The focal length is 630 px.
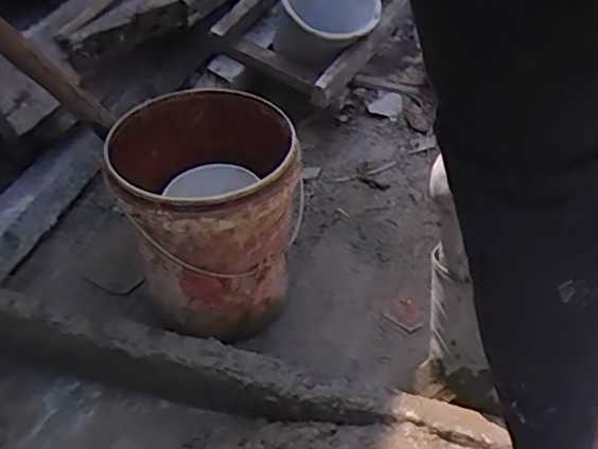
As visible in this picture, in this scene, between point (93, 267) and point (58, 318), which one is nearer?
point (58, 318)

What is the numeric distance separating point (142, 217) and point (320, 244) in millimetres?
495

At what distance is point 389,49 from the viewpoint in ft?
6.112

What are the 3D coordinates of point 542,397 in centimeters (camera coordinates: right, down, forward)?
(16.1, 11.5, 41.9)

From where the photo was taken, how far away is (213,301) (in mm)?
1066

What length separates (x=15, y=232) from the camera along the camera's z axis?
1309 mm

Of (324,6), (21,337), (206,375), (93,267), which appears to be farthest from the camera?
(324,6)

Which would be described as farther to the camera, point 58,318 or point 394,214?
point 394,214

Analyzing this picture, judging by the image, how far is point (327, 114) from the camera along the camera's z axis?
173.4 centimetres

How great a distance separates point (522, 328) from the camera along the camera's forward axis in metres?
0.405

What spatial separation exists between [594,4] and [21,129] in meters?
1.301

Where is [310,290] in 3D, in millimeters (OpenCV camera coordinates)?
(22, 130, 1245)

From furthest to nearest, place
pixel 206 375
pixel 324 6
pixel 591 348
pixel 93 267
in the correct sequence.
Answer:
pixel 324 6
pixel 93 267
pixel 206 375
pixel 591 348

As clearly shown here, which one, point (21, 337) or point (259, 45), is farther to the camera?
point (259, 45)

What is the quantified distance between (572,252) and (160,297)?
85.9 cm

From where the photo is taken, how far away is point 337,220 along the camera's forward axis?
1399mm

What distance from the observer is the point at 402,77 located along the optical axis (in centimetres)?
181.0

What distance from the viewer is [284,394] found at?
0.942 metres

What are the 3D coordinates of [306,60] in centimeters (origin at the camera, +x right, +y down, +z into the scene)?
(2.0, -41.1, 159.3)

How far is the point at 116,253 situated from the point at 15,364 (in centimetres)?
32.6

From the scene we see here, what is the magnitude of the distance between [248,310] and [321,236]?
312 millimetres

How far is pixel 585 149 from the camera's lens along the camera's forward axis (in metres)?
0.316

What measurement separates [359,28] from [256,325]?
0.851 meters
